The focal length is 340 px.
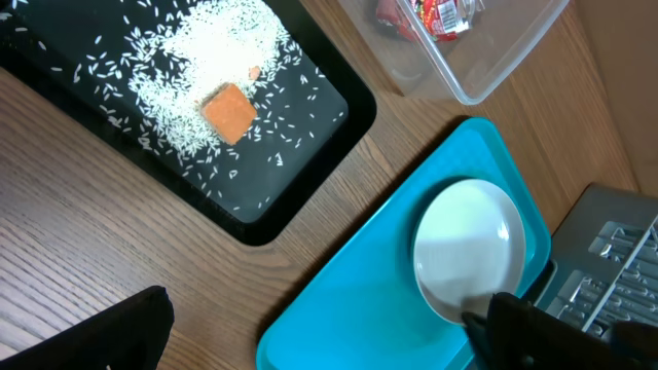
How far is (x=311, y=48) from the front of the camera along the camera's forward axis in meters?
0.32

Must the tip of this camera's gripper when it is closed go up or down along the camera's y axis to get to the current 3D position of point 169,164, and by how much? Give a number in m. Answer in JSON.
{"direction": "up", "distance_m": 0.052}

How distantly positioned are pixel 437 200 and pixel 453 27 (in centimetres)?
20.0

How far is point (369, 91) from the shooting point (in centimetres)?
32.2

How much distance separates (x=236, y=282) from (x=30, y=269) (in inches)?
6.60

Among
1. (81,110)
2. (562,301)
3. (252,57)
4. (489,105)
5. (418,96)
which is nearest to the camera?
(81,110)

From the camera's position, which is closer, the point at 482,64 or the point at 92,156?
the point at 92,156

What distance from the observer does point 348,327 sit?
40.8 centimetres

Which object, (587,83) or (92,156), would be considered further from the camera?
(587,83)

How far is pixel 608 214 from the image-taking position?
51.6cm

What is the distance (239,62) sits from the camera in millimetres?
302

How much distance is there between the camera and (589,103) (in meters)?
0.53

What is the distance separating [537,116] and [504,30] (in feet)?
0.61

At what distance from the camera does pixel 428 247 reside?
43.0cm

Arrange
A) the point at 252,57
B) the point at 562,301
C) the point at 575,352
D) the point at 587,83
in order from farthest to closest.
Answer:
the point at 587,83
the point at 562,301
the point at 252,57
the point at 575,352

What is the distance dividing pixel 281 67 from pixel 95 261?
0.24 m

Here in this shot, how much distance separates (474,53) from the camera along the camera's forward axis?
358 millimetres

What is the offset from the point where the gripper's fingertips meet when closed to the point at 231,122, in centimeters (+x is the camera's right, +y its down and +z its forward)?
(-8.4, -8.8, 19.2)

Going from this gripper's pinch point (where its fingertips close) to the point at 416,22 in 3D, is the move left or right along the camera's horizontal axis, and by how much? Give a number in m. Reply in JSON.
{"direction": "right", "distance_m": 0.070}

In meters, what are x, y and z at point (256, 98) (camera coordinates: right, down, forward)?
(-0.070, -0.083, 0.314)

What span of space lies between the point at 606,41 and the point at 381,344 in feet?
1.78

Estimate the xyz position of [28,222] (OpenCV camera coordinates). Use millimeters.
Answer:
(-239, 29, 262)

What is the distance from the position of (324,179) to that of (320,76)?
10.4cm

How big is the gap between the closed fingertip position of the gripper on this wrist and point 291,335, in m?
0.32

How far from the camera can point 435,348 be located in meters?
0.48

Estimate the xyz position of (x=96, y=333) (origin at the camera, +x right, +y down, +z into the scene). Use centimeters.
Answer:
(-4.7, 2.9, 6.6)
